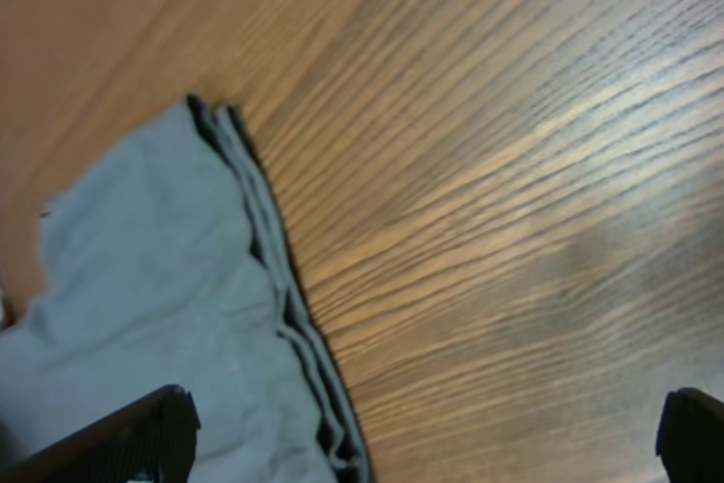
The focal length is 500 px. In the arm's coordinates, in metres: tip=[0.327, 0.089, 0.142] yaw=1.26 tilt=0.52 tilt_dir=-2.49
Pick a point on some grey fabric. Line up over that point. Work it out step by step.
Grey fabric: at (171, 306)
Spot straight below the gripper: (570, 264)
Offset right in the image ≈ -0.282 m
Offset up in the image ≈ -0.058 m
Image right, in the arm's axes = (cos(yaw), sin(yaw)) = (cos(1.26), sin(1.26)) = (0.306, 0.952)
Image up, in the arm's axes = (-sin(yaw), cos(yaw)) = (-0.952, 0.306)
Move = offset right * image right + offset up * image up = -0.282 * (0.306, 0.952) + (-0.058) * (-0.952, 0.306) = (-0.031, -0.286) m
Goal = tip + move = (0.327, 0.089) + (-0.031, -0.286) = (0.296, -0.197) m
Distance to move = sqrt((-0.031)^2 + (-0.286)^2) = 0.288 m
Lined up to begin with (within 0.02 m)? 0.288 >= 0.02, so no
